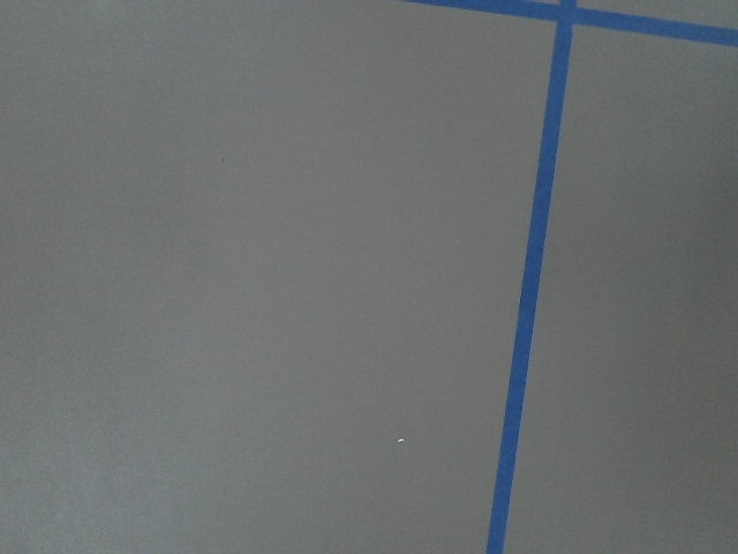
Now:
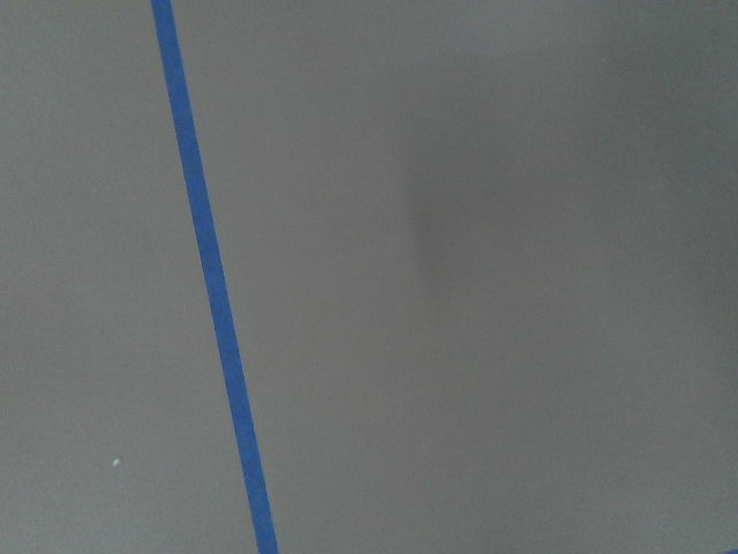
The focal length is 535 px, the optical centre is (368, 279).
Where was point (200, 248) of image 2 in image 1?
[516, 288]
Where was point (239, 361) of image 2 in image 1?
[516, 392]
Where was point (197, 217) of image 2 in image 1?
[523, 262]
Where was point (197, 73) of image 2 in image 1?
[563, 141]
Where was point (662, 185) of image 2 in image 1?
out of view
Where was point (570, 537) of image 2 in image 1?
out of view
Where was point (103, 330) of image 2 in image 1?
[418, 330]
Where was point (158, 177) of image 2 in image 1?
[503, 219]
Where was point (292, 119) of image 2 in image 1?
[629, 203]
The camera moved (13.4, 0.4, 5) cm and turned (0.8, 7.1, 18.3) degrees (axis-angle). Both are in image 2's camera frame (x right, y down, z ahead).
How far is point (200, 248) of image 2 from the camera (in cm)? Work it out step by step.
Match in image 1: (516, 288)
Lens distortion: small
Without the rotation = (516, 288) rotated by (-0.8, -7.1, -18.3) degrees = (444, 260)
Shift in x = 444 − 200 = 244 px
Pixels from centre = 444 − 368 = 76 px
Depth = (focal length × move right − pixels from centre × move ahead) ÷ shift = (535 × 13.4 − 76 × 5) ÷ 244 = (7169 − 380) ÷ 244 = 6789 ÷ 244 = 27.8 cm
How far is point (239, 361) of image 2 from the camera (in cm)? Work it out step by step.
Match in image 1: (516, 392)
Lens distortion: small
Without the rotation = (516, 392) rotated by (-0.8, -7.1, -18.3) degrees = (476, 356)
Shift in x = 476 − 239 = 237 px
Pixels from centre = 476 − 368 = 108 px
Depth = (focal length × move right − pixels from centre × move ahead) ÷ shift = (535 × 13.4 − 108 × 5) ÷ 237 = (7169 − 540) ÷ 237 = 6629 ÷ 237 = 28.0 cm
